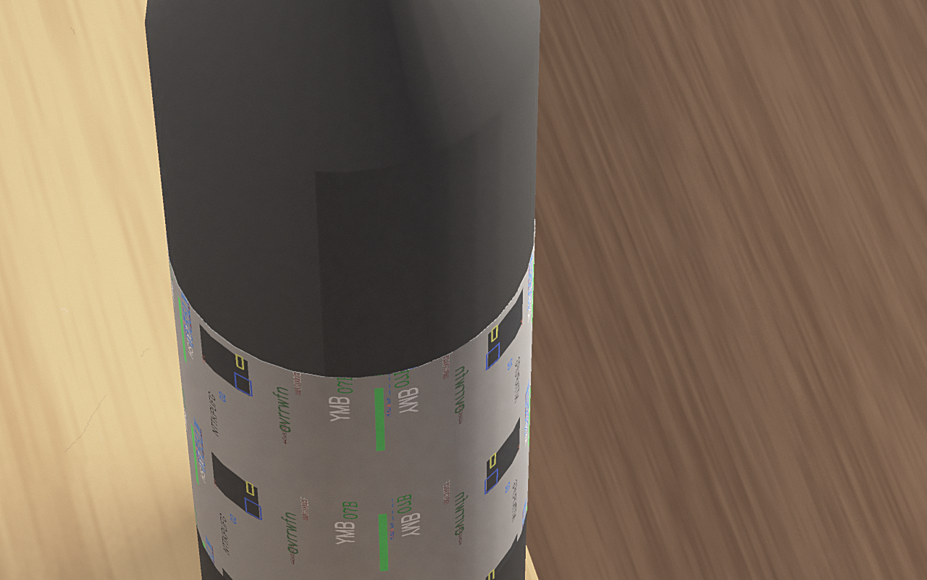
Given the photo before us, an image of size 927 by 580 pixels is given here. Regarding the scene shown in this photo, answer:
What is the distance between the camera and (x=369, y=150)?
814 mm

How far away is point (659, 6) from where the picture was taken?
2.21 metres

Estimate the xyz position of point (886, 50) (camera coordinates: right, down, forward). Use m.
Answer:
(0.245, -0.139, 2.195)

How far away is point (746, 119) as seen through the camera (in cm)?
216.5

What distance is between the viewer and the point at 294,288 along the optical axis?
2.798 feet

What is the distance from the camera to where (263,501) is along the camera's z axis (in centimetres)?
93.1

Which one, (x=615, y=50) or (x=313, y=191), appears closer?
(x=313, y=191)

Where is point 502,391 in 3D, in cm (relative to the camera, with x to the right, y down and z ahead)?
(0.9, 2.5, 91.7)

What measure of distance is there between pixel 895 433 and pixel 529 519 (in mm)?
205

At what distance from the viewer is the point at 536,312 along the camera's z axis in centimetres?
208.4

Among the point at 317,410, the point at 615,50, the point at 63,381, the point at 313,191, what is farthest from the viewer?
the point at 615,50

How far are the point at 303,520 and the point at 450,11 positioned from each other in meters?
0.17

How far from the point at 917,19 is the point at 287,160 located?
4.698 feet

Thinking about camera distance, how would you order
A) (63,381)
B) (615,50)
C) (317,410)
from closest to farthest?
1. (317,410)
2. (63,381)
3. (615,50)

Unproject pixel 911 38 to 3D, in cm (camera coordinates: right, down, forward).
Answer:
(26.0, -14.6, 220.1)

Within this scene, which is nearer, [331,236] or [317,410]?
[331,236]

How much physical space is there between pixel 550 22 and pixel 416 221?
1381 millimetres

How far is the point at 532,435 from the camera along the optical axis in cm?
203.6

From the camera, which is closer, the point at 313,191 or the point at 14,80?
the point at 313,191

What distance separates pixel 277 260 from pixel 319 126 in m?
0.05

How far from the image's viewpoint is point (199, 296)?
34.70 inches

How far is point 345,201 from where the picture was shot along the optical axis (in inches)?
32.46

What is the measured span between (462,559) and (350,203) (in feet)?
0.53
